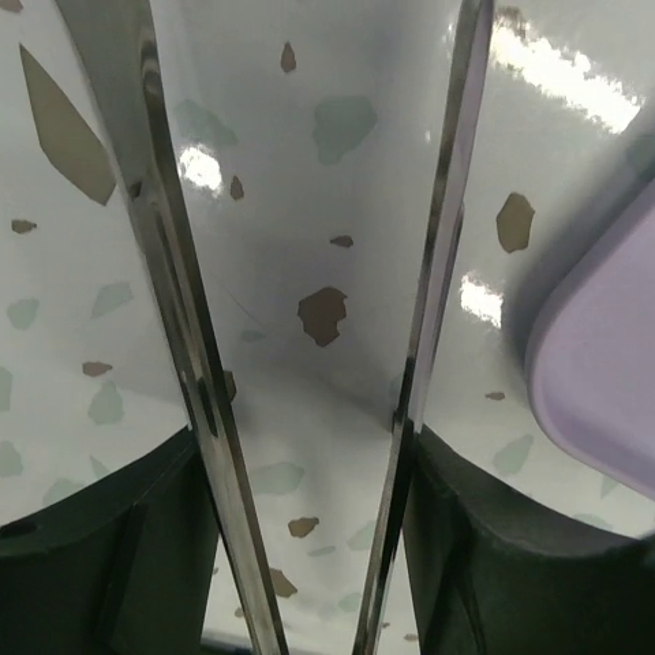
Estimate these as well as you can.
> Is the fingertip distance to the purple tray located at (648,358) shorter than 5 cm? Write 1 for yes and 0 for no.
0
